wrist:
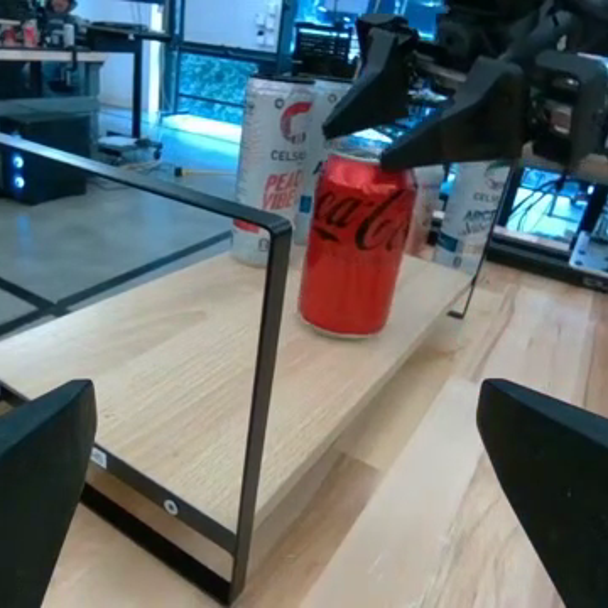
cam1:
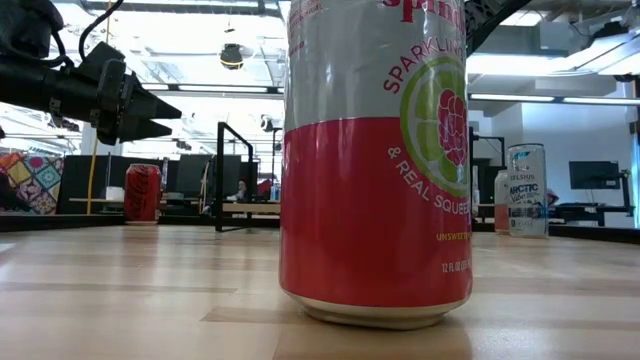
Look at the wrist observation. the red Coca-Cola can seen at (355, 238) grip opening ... 65 mm
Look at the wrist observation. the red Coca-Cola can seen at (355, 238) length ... 121 mm
